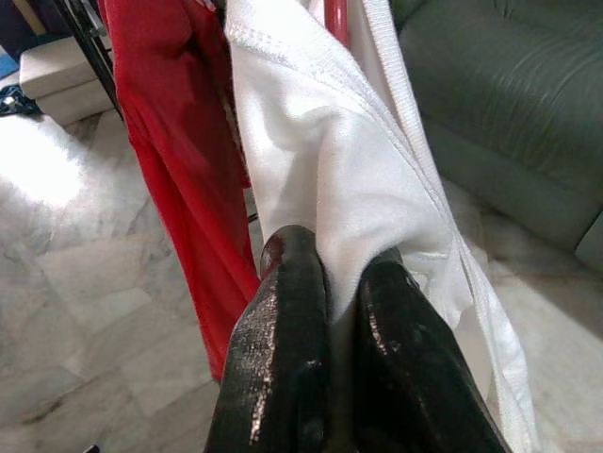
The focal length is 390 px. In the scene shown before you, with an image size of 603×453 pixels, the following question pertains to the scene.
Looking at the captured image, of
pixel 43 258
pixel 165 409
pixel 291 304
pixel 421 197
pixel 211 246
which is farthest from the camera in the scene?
pixel 43 258

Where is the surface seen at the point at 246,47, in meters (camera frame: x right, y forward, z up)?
(-0.013, 0.089, 0.042)

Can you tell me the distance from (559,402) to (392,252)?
831 millimetres

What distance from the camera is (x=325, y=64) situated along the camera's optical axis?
0.292ft

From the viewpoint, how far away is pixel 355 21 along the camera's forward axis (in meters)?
0.121

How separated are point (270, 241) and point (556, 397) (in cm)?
84.2

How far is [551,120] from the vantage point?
0.666 meters

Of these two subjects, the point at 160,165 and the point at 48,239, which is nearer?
the point at 160,165

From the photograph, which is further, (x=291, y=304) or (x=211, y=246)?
(x=211, y=246)

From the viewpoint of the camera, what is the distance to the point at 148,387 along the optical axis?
2.691 ft

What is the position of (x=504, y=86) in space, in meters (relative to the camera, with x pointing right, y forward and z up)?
(0.382, 0.718, 0.265)

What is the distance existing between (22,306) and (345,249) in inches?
47.86

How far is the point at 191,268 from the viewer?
36.0 cm

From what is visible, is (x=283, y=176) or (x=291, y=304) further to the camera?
(x=283, y=176)

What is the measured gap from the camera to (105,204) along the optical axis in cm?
123.5

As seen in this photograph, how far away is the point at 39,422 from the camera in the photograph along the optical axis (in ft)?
2.660

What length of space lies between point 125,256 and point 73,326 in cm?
21.9

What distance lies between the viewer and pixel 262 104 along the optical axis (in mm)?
95

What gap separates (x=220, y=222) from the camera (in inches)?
13.01

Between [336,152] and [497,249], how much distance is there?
96.3 cm

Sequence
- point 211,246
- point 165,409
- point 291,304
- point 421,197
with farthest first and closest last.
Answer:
point 165,409 > point 211,246 > point 421,197 > point 291,304

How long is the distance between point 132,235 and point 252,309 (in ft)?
3.839

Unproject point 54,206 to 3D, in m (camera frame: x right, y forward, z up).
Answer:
(-0.837, 1.273, 0.066)
